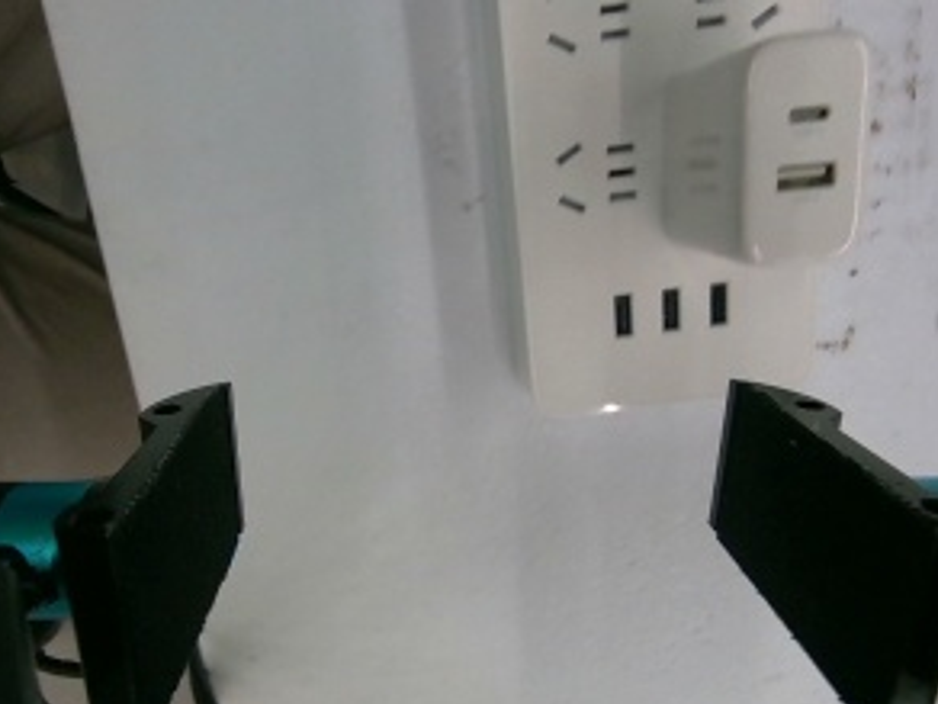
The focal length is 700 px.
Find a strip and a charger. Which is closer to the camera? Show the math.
Strip: pixel (599, 306), depth ~ 20.4 cm
Charger: pixel (766, 146), depth ~ 14.5 cm
Compare the depths: 14.5 < 20.4
Closer to the camera: charger
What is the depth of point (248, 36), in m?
0.213
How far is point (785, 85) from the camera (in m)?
0.142
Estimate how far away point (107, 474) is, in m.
0.392
